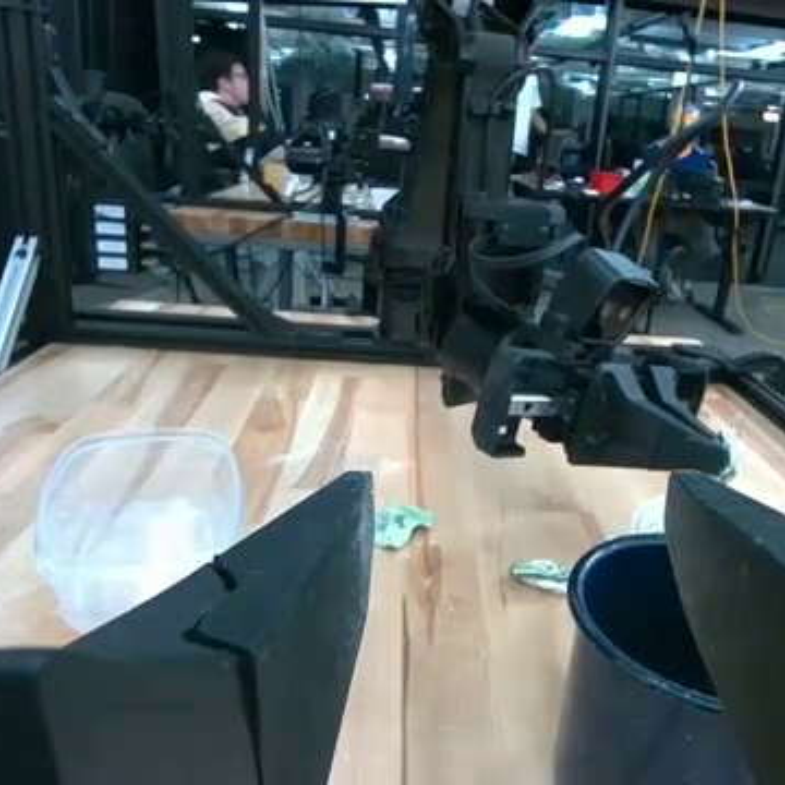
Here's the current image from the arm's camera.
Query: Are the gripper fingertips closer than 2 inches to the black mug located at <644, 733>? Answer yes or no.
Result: No.
